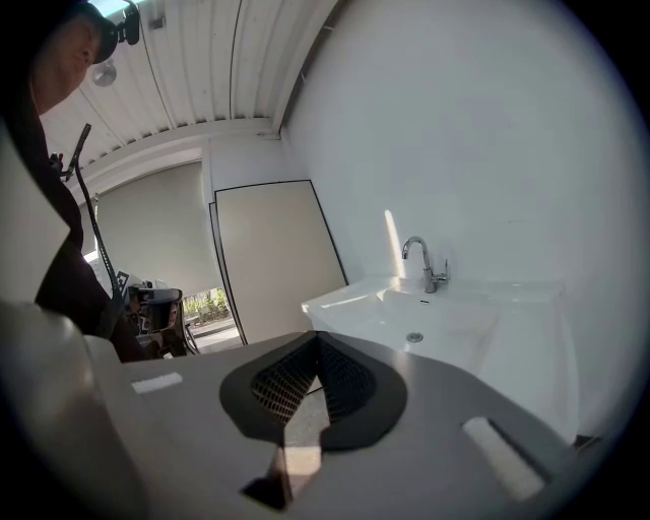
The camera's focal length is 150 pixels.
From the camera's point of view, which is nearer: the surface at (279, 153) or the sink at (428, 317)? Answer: The sink at (428, 317)
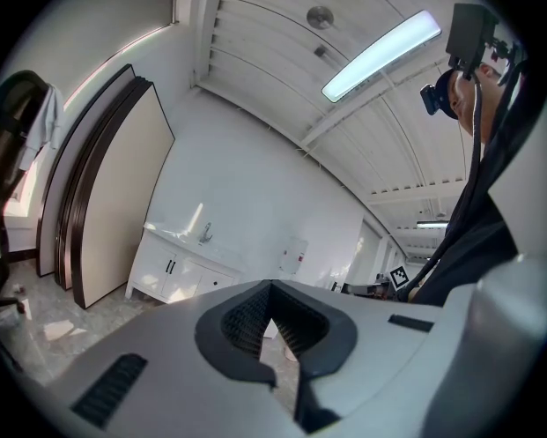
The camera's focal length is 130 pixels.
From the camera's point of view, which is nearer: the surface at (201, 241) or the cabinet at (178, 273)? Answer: The cabinet at (178, 273)
